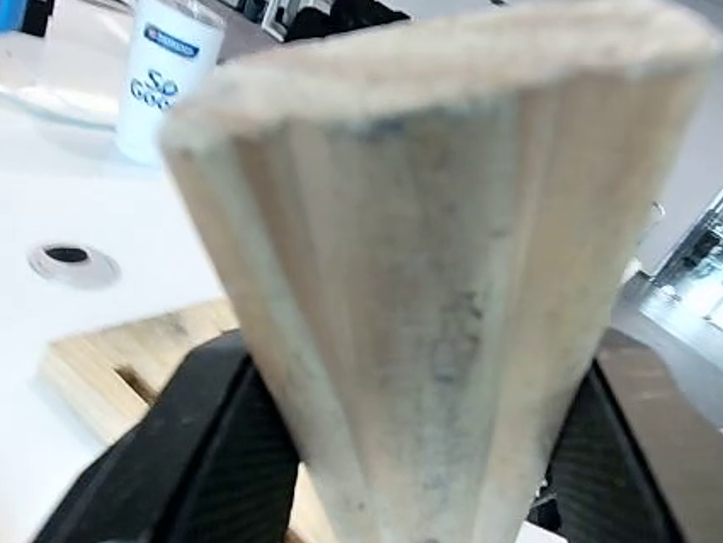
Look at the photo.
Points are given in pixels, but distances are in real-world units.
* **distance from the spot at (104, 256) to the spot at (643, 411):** 46.2 centimetres
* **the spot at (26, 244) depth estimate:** 42.1 centimetres
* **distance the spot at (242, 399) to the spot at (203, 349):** 1.4 centimetres
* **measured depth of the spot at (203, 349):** 7.7 centimetres
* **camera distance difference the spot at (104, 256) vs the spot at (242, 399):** 38.4 centimetres
